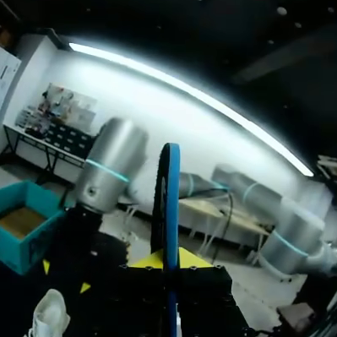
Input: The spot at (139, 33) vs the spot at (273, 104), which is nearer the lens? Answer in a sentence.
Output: The spot at (139, 33) is closer.
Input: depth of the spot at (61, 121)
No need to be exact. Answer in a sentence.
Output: The camera is 8 ft from the spot at (61, 121).
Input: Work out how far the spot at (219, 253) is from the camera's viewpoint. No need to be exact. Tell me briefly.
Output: 10 ft from the camera.
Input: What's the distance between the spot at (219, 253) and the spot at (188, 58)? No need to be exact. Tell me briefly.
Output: About 12 ft apart.
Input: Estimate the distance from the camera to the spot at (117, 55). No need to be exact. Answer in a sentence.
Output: The spot at (117, 55) sits about 8 ft away.
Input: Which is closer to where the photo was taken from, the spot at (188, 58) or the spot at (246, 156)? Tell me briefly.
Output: The spot at (188, 58), it seems.
